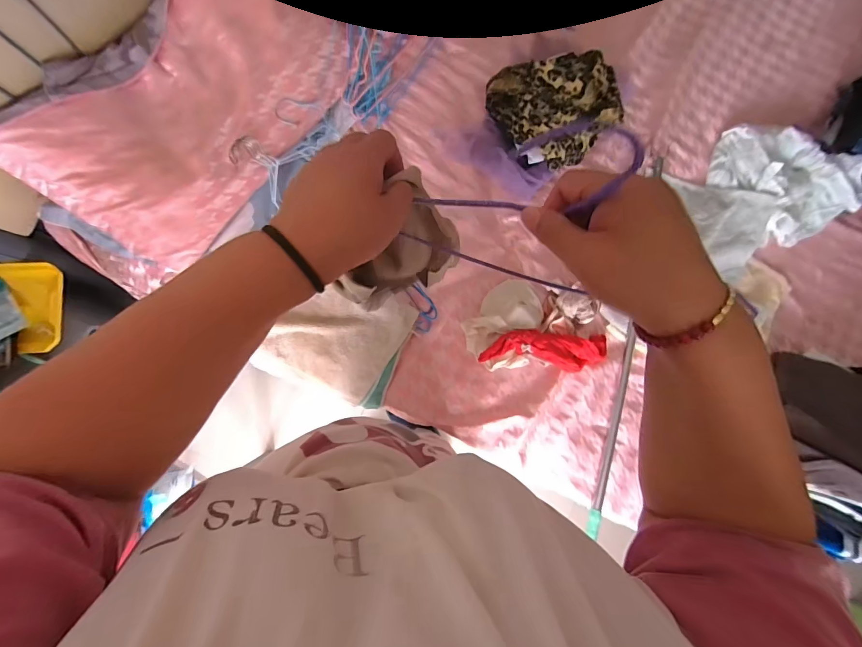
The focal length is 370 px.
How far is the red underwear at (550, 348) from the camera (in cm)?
85.1
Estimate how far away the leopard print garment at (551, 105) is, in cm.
81.7
